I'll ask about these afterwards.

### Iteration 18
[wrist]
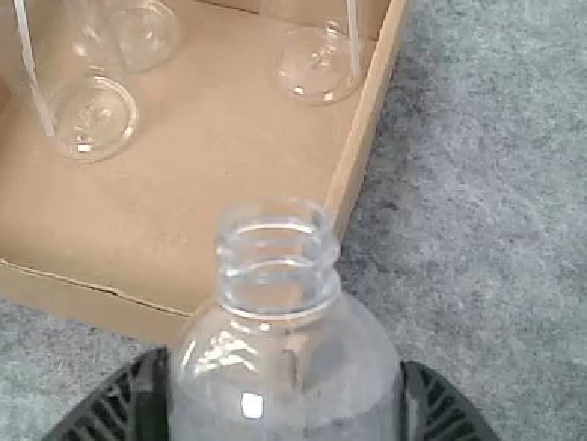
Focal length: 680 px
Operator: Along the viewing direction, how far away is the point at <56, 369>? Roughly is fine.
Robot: 24 centimeters

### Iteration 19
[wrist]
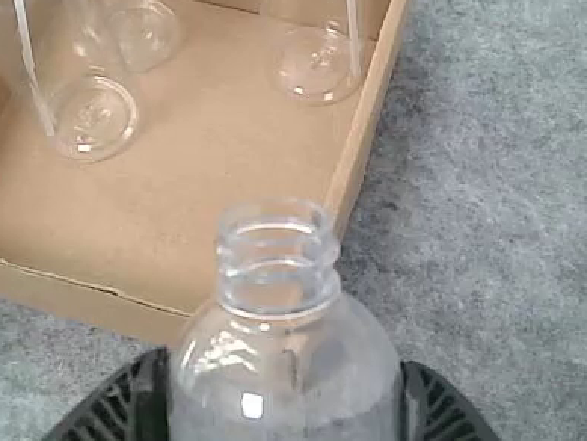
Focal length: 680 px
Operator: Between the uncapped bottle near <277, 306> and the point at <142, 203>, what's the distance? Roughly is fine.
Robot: 17 centimeters
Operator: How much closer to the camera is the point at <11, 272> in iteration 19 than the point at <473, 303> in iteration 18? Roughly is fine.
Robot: 3 centimeters
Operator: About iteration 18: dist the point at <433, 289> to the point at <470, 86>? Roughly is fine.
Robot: 10 centimeters
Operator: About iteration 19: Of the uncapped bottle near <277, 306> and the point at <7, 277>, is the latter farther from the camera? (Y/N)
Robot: Y
